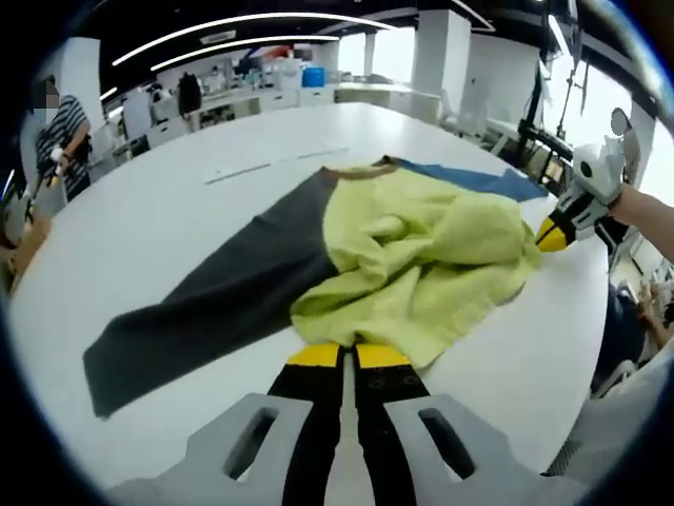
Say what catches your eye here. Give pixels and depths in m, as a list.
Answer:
- white round table (158, 212): 0.263 m
- soft colour-blocked garment (421, 253): 0.189 m

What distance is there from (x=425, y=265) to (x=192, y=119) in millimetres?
2378

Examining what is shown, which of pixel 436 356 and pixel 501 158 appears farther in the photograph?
pixel 501 158

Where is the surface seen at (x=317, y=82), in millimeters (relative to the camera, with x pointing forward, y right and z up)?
(1906, -303, 1776)

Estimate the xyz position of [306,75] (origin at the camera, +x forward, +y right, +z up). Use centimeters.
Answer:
(182.5, -41.1, 183.4)

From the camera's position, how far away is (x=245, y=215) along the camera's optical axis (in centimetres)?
25.7

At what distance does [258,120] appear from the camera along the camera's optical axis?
64.6cm

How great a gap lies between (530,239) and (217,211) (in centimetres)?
41.6

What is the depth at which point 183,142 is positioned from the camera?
0.55 m

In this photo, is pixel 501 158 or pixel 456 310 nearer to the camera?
pixel 456 310

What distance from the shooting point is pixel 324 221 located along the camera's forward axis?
238 mm

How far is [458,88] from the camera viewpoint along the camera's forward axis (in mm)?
2864

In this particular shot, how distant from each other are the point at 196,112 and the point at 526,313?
2431 millimetres

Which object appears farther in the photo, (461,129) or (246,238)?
(461,129)

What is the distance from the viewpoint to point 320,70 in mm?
1825

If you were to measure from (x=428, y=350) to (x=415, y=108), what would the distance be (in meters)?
3.44

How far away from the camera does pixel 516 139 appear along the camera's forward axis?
1306 millimetres

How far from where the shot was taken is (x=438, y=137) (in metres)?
0.55
